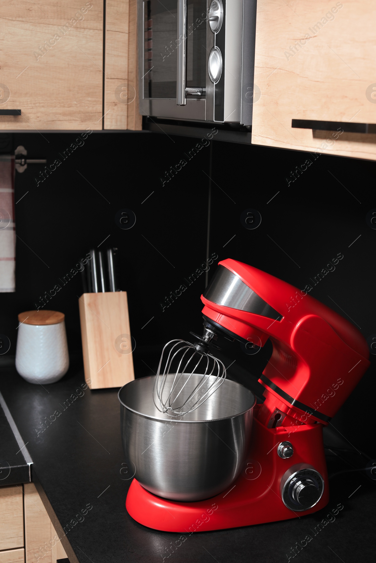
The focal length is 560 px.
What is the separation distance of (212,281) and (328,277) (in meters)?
0.39

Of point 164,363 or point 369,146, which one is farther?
point 164,363

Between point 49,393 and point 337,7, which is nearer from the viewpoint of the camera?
point 337,7

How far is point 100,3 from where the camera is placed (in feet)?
4.04

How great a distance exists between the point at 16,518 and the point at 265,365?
739 millimetres

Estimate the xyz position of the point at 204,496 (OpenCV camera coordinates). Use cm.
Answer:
(3, 35, 92)

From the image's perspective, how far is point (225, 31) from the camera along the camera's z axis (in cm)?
82

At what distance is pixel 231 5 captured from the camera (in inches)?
31.9

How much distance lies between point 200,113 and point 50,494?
29.5 inches

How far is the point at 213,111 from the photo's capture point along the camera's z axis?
2.88 ft

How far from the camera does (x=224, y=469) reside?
0.90m

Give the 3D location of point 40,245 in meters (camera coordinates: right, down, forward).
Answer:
(-0.43, -0.11, 1.64)

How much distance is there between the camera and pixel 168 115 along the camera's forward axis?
110cm

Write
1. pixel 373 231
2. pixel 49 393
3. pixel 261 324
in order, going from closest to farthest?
pixel 261 324, pixel 373 231, pixel 49 393

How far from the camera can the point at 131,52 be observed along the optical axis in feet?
4.18

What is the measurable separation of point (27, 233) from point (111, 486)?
828 mm

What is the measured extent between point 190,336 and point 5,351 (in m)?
0.58

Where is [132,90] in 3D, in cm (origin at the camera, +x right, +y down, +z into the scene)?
(-13, -44, 129)

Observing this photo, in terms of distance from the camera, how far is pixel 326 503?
1015 mm

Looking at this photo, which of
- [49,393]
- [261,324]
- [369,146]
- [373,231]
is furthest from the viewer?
[49,393]

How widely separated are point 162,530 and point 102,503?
14cm

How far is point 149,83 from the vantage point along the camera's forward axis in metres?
1.19

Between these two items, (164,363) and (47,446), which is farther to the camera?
(164,363)
